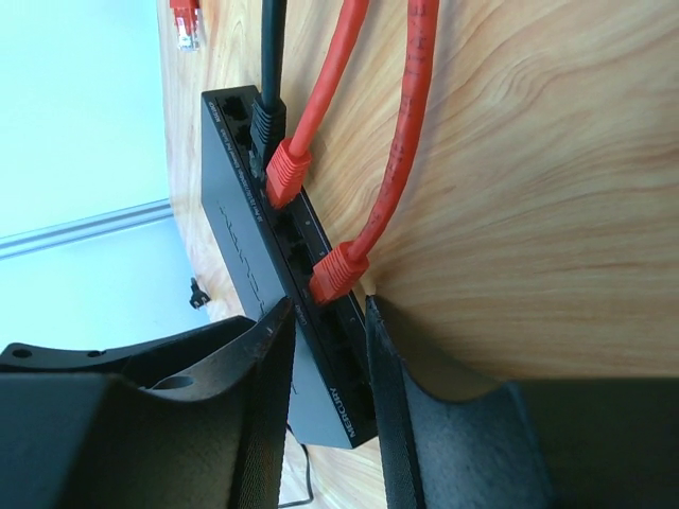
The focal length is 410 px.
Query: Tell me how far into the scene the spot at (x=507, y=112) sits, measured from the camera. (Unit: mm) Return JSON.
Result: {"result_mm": 77}
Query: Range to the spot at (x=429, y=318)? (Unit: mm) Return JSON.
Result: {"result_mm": 122}
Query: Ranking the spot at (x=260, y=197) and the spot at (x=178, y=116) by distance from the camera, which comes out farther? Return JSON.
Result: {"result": "spot at (x=178, y=116)"}
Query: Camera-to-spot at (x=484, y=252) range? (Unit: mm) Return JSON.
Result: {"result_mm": 94}
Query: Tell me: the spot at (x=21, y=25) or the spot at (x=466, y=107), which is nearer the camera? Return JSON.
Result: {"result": "spot at (x=466, y=107)"}
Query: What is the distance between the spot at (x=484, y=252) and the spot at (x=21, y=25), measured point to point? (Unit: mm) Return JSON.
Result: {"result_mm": 407}
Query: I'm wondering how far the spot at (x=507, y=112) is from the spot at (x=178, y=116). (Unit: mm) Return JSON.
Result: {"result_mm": 392}
